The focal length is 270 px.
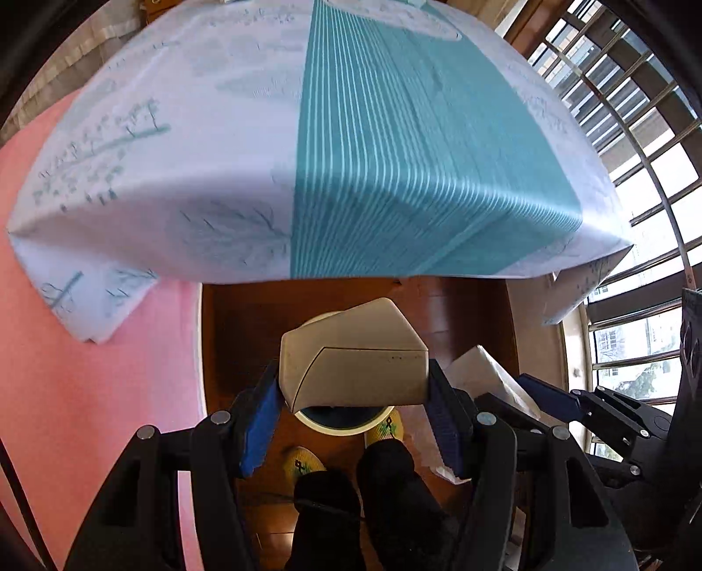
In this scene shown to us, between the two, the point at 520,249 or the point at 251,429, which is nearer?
the point at 251,429

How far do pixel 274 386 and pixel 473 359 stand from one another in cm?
11.6

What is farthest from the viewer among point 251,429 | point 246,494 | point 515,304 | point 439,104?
point 515,304

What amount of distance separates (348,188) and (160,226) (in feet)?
0.369

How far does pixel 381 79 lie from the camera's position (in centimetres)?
14.6

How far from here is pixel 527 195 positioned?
14.6 centimetres

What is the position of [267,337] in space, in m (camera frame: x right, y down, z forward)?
(-0.224, 0.109, 0.706)

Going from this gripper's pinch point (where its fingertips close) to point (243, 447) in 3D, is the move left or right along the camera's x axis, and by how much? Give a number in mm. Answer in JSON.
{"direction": "left", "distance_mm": 31}

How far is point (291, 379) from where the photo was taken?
0.097m

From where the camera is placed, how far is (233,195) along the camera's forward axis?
11.7cm

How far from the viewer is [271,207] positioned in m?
0.132

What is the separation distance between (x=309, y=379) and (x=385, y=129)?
0.134m

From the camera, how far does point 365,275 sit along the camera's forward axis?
256 millimetres

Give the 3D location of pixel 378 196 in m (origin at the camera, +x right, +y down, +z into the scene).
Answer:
(0.015, -0.052, 0.132)

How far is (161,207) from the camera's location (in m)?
0.112

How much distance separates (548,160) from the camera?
169mm

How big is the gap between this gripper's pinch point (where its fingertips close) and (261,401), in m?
0.055

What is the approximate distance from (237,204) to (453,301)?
2.733 feet

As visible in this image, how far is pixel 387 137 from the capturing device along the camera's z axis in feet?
0.424

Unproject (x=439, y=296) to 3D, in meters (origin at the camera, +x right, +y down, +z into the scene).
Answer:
(0.292, 0.000, 0.848)

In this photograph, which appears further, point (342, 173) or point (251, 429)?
point (342, 173)

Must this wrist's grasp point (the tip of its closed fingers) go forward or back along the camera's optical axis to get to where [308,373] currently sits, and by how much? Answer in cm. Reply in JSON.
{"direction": "back", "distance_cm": 3.3}

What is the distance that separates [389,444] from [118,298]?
0.651 m

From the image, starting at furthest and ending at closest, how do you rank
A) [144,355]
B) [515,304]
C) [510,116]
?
1. [515,304]
2. [144,355]
3. [510,116]

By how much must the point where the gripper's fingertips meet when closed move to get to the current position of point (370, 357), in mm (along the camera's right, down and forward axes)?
(8, -12, -30)

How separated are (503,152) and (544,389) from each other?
0.543ft

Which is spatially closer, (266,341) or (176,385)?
(176,385)
